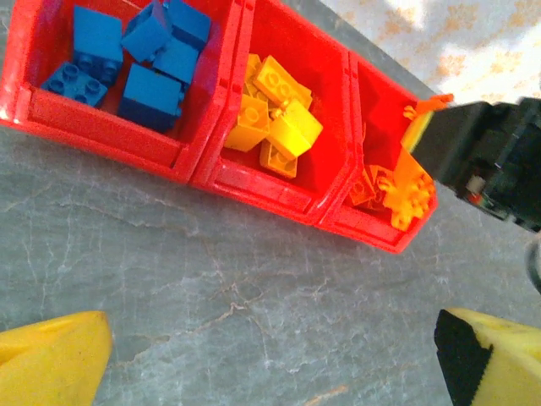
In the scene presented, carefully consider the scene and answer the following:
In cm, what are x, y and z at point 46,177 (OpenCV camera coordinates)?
(-14.8, -1.8, 22.1)

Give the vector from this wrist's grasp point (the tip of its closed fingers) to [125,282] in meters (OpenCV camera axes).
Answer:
(-0.098, 0.020, 0.134)

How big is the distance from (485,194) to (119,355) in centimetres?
25.0

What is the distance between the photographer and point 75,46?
0.740 ft

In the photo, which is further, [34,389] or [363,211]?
[363,211]

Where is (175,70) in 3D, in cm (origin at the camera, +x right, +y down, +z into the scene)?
(-7.3, -10.7, 26.5)

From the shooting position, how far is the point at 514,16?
1.699 ft

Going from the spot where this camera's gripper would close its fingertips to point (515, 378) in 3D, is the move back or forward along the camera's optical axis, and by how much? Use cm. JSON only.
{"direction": "back", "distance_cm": 3.0}

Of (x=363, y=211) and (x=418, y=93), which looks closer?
(x=363, y=211)

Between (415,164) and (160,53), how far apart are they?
251 millimetres

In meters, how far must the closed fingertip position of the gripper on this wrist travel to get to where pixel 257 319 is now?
0.19

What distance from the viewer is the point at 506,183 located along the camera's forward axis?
0.664 ft

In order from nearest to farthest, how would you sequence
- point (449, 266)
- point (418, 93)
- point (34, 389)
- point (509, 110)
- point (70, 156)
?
point (34, 389) < point (509, 110) < point (70, 156) < point (449, 266) < point (418, 93)

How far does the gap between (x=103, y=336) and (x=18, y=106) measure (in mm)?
166

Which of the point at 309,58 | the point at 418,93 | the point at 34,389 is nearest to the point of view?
the point at 34,389

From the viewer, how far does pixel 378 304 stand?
35.9cm

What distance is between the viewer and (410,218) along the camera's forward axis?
0.34m

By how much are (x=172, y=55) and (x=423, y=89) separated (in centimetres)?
50.0

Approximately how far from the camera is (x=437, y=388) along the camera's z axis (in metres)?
0.37

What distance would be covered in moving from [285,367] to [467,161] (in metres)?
0.21

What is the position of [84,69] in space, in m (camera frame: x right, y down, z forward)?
(-0.130, -0.096, 0.236)

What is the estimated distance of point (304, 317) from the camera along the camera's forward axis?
0.985 ft

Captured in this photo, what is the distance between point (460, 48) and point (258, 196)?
531 mm

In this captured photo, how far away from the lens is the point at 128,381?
21.1 centimetres

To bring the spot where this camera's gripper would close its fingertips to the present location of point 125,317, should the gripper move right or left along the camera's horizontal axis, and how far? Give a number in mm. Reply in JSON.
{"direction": "left", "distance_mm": 96}

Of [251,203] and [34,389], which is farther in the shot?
[251,203]

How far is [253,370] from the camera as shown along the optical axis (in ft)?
0.85
